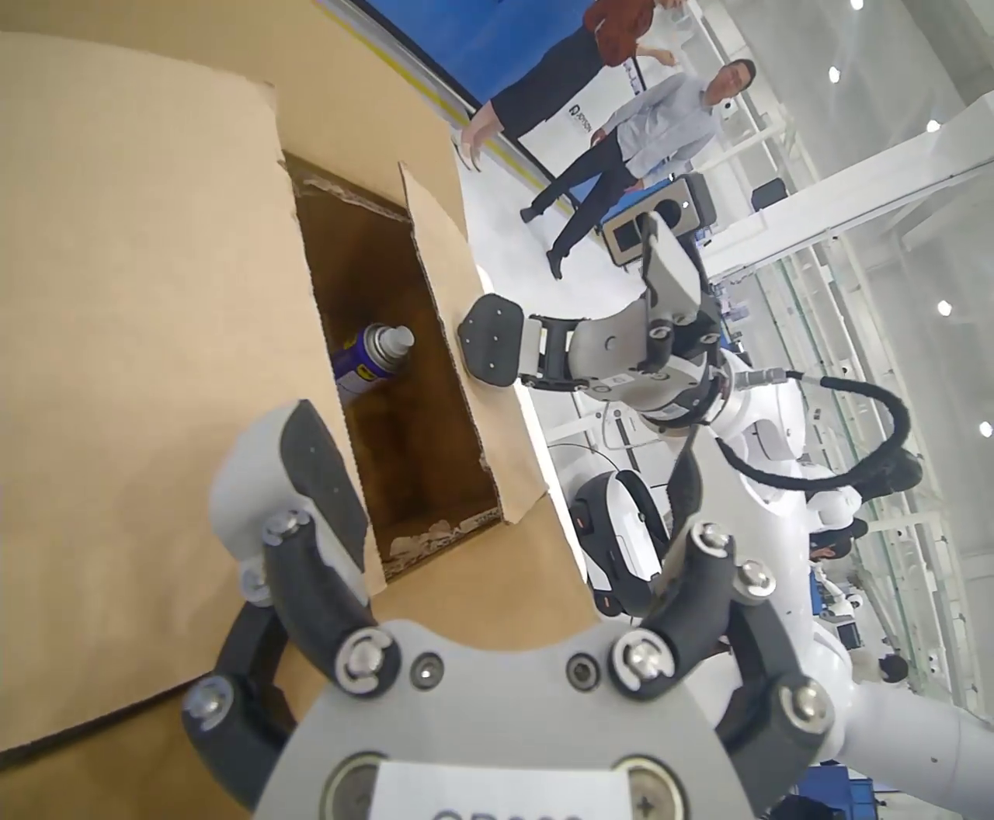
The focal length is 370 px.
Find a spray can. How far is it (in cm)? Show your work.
Position in the image: (374, 357)
Edges: (356, 336), (385, 381)
Span in the image = sqrt((385 - 356)^2 + (381 - 336)^2) = 54 px
True span ≈ 3.9 cm
Distance from the camera = focal length * true span / span in the image = 370 * 3.9 / 54 = 26.7 cm
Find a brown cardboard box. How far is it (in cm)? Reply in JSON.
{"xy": [164, 311], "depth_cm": 11.7}
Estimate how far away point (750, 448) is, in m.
0.276
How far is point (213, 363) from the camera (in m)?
0.126
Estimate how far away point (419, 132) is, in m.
0.295
